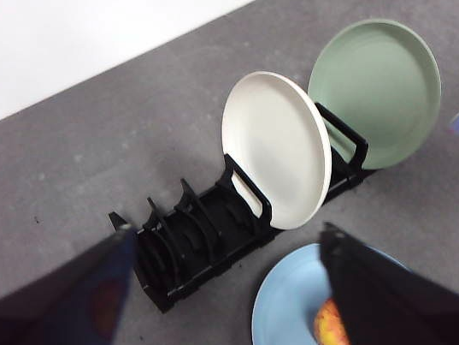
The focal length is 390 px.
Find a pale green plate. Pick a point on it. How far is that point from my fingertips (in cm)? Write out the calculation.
Where the fingertips would meet: pixel (227, 236), depth ~ 13.3 cm
Pale green plate: pixel (376, 75), depth ~ 53.7 cm
Ahead = object depth - fingertip depth = 53.7 - 13.3 = 40.4 cm
Right of the fingertips ~ 20.5 cm
Down from the fingertips ~ -14.0 cm
Total distance = sqrt(ahead**2 + right**2 + down**2) = sqrt(40.4**2 + 20.5**2 + (-14.0)**2) = 47.4 cm
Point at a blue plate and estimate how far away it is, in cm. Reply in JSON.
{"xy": [294, 289], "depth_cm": 47.3}
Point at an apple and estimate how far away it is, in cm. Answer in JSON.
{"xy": [330, 335], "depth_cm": 37.9}
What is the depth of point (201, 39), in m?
0.844
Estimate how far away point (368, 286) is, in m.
0.096
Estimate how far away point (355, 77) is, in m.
0.559
